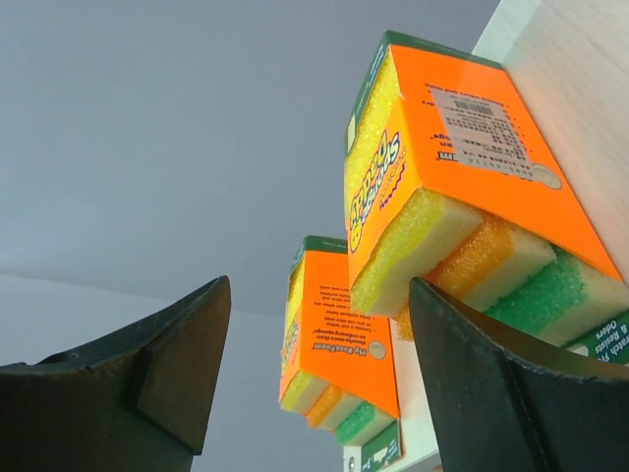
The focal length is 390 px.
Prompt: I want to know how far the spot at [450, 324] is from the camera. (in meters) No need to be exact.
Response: Maybe 0.10 meters.

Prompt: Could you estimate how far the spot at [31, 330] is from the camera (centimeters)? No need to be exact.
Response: Its depth is about 64 centimeters.

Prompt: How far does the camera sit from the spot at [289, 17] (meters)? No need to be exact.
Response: Estimated at 0.36 meters.

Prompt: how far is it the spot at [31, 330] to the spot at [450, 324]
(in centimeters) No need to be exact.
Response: My estimate is 76 centimeters.

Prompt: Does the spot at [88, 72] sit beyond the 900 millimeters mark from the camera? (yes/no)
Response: no

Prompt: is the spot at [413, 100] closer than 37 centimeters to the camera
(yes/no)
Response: yes

